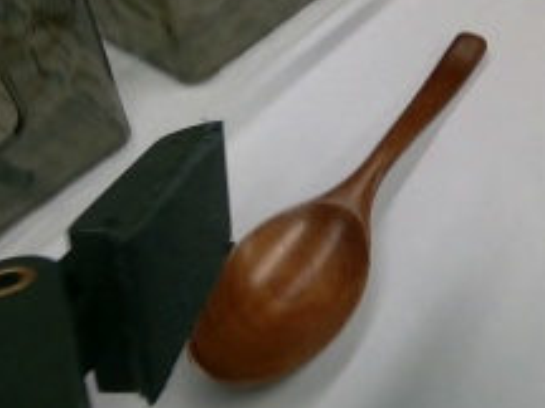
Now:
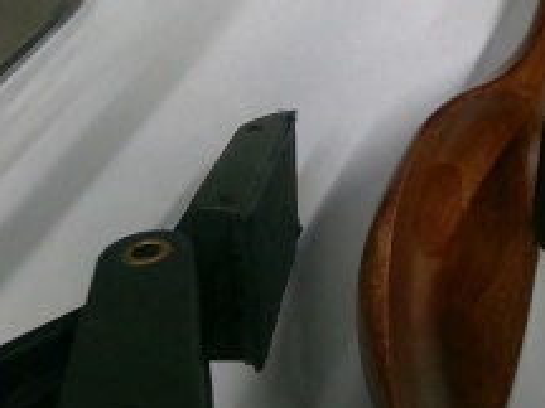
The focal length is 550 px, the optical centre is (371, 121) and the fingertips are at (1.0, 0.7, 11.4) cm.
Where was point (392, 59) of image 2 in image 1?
[302, 184]
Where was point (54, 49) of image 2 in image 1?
[103, 171]
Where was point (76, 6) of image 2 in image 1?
[121, 147]
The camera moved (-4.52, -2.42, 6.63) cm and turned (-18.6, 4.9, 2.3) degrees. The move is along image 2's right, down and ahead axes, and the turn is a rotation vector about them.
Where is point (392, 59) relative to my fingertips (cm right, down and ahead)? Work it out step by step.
In image 1: (302, 184)
Lens distortion: small
Without the rotation = (302, 184) rotated by (18.6, -4.9, -2.3) degrees = (251, 7)
Shift in x = 251 - 392 = -141 px
Pixels from centre = 251 - 371 = -120 px
Depth = (focal length * move right - pixels from centre * move ahead) / shift = (550 * (-4.52) - (-120) * 6.63) / (-141) = (-2486 - (-795.6)) / (-141) = -1690.4 / (-141) = 12.0 cm
Right of the camera = (x - centre x) * depth / focal length = (392 - 371) * 12.0 / 550 = 0.5 cm
Down from the camera = (y - centre y) * depth / focal length = (59 - 121) * 12.0 / 550 = -1.4 cm
From the fingertips = (right, down, depth) - fingertips = (0.5, -1.4, 12.0) - (1.0, 0.7, 11.4) = (-0.5, -2.1, 0.6) cm
Between the fingers? no
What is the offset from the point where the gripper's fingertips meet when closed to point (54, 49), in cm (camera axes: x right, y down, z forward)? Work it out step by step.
In image 1: (103, 171)
Lens distortion: small
Without the rotation = (103, 171) rotated by (18.6, -4.9, -2.3) degrees = (34, 1)
Shift in y = 1 - 49 = -48 px
Pixels from centre = 1 - 121 = -120 px
Depth = (focal length * move down - pixels from centre * move ahead) / shift = (550 * (-2.42) - (-120) * 6.63) / (-48) = (-1331 - (-795.6)) / (-48) = -535.4 / (-48) = 11.2 cm
Right of the camera = (x - centre x) * depth / focal length = (54 - 371) * 11.2 / 550 = -6.5 cm
Down from the camera = (y - centre y) * depth / focal length = (49 - 121) * 11.2 / 550 = -1.5 cm
From the fingertips = (right, down, depth) - fingertips = (-6.5, -1.5, 11.2) - (1.0, 0.7, 11.4) = (-7.5, -2.2, -0.2) cm
Between the fingers? no
